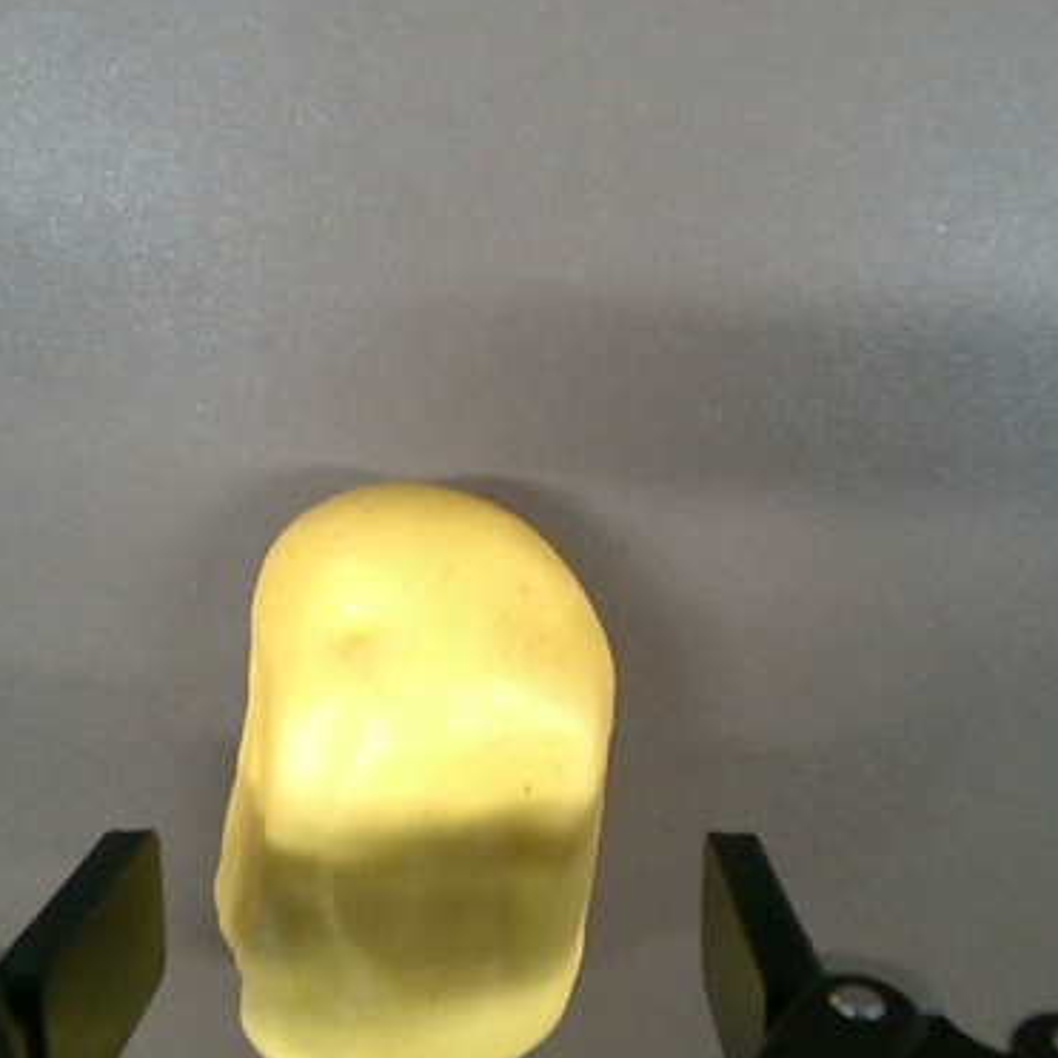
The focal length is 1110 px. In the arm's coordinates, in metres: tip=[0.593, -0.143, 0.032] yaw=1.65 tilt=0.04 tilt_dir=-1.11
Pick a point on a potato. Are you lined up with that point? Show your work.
Potato: at (414, 788)
Spot straight below the gripper: (432, 920)
Error right in the image ≈ -0.001 m
Error up in the image ≈ 0.026 m
Image right, in the arm's axes = (cos(yaw), sin(yaw)) = (cos(1.65), sin(1.65)) = (-0.079, 0.997)
Image up, in the arm's axes = (-sin(yaw), cos(yaw)) = (-0.997, -0.079)
Move = error right · image right + error up · image up = -0.001 · (-0.079, 0.997) + 0.026 · (-0.997, -0.079) = (-0.026, -0.003) m
Goal = tip + move = (0.593, -0.143) + (-0.026, -0.003) = (0.567, -0.146) m
Length of the move = √((-0.026)² + (-0.003)²) = 0.026 m
Lined up (within 0.02 m)? 0.026 ≥ 0.02, so no
